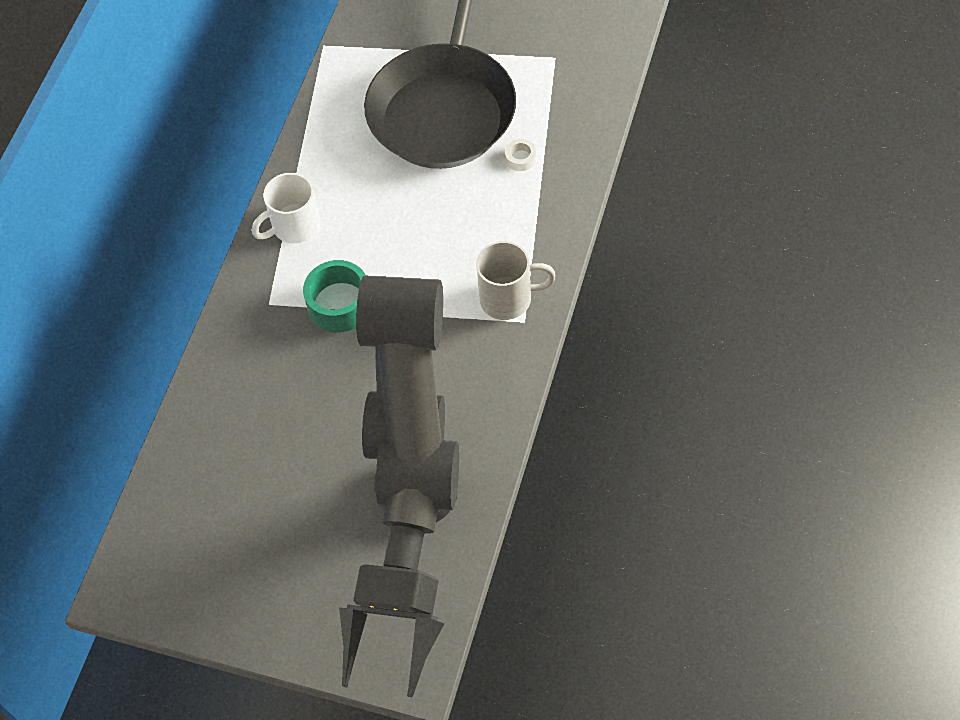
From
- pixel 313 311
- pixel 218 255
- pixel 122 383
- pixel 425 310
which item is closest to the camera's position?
pixel 425 310

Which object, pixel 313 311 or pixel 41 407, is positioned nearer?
pixel 313 311

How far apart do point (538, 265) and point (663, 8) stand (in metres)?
0.60

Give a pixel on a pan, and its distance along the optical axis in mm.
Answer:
[441,101], 2496 mm

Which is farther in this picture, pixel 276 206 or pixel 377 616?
pixel 276 206

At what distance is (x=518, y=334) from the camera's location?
227.9 centimetres

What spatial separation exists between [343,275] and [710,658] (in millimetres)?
1101

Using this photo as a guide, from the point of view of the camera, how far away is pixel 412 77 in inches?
99.14

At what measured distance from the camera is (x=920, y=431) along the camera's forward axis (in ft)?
10.23

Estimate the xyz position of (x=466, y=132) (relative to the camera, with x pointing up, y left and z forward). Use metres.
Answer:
(0.359, 0.021, 2.463)

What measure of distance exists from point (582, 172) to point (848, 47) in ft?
4.76

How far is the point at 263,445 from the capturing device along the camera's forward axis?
7.252 ft

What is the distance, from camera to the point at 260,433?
2.22 metres

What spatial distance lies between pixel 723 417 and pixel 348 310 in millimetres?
1144

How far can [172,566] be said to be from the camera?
2.13 meters

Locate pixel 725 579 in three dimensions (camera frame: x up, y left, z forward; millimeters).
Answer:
(-420, -470, 2983)

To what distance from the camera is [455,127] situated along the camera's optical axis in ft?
8.10

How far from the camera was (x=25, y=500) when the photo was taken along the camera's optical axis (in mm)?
2572
